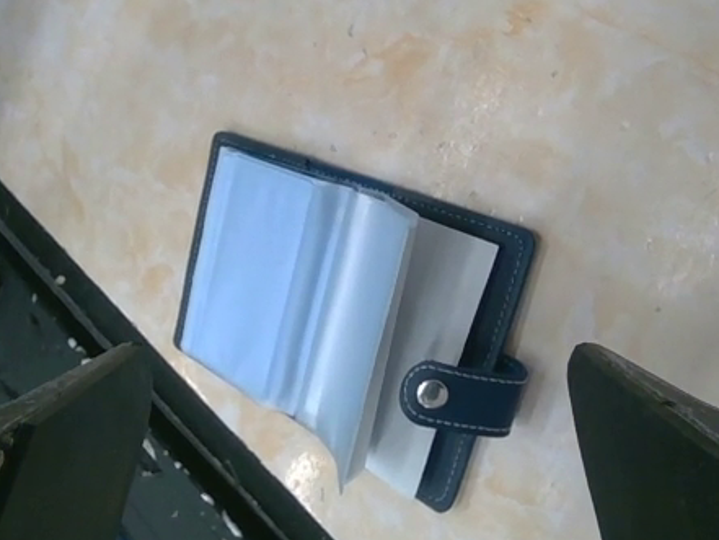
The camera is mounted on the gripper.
Distance between end-effector fingertips and the card holder at (338,310) (cm)? Format: JSON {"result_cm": 11.1}
